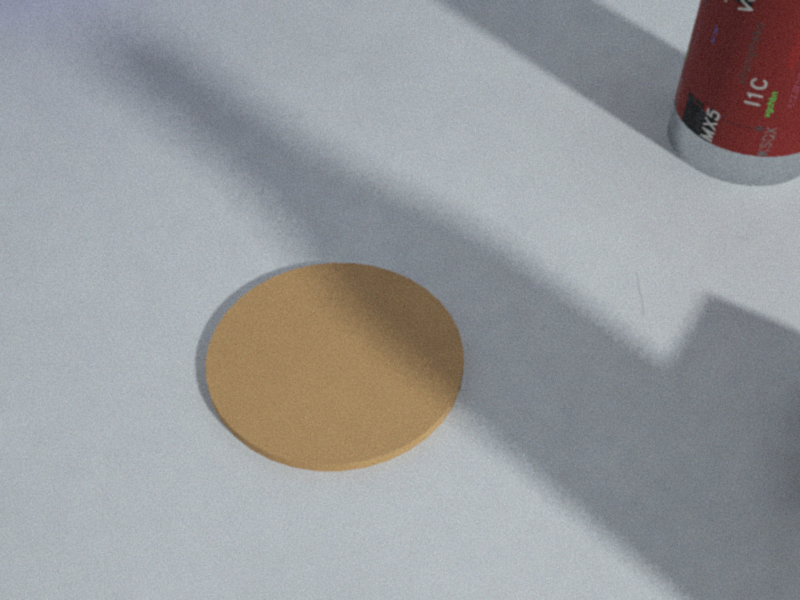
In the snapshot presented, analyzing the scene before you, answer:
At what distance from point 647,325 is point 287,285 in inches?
5.00

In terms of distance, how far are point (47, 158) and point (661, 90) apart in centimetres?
26.7

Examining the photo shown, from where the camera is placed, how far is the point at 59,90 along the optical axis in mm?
418

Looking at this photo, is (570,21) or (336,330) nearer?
(336,330)

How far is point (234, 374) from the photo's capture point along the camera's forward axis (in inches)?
12.03

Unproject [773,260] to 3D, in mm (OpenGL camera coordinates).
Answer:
(139, 15, -347)

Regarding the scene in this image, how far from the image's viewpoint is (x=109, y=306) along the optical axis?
0.331m

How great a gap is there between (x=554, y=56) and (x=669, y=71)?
0.053 meters

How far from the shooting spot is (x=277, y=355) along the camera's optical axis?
31.1 cm

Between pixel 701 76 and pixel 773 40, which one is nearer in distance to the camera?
pixel 773 40

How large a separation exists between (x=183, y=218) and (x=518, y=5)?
212 mm

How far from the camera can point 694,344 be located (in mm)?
320

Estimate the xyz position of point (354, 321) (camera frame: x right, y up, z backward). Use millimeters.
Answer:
(-16, -7, -321)

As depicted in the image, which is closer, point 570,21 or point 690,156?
point 690,156

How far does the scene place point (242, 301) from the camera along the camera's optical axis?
32.7 centimetres

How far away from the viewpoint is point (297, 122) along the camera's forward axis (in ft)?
1.321

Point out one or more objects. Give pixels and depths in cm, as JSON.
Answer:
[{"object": "coaster", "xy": [335, 366], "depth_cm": 30.8}]

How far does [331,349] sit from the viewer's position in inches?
12.32
